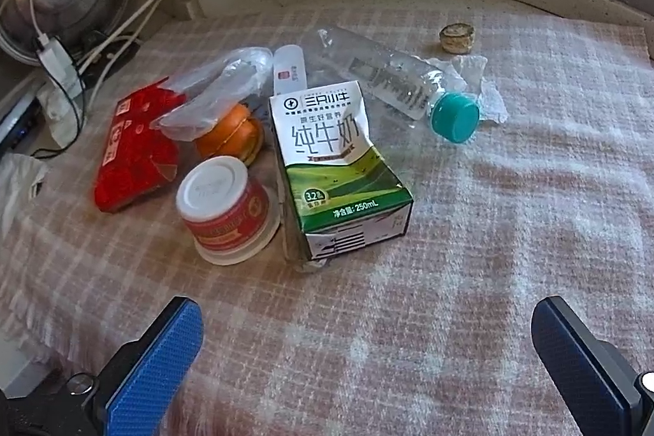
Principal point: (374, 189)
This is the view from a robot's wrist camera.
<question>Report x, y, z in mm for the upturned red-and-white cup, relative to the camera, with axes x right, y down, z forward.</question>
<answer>[-88, 14, 233]</answer>
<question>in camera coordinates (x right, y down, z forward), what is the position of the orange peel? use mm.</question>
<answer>[-106, -37, 289]</answer>
